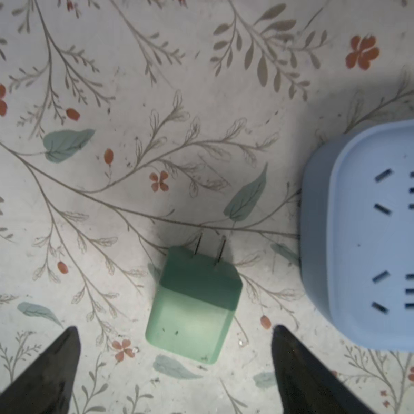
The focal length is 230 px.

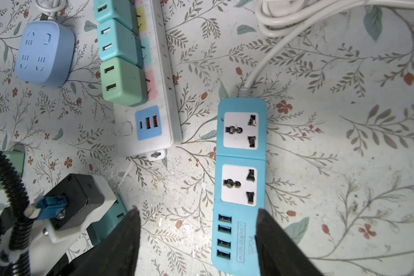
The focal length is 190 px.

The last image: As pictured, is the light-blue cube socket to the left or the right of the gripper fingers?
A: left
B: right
A: left
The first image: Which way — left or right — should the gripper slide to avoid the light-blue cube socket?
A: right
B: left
B: left
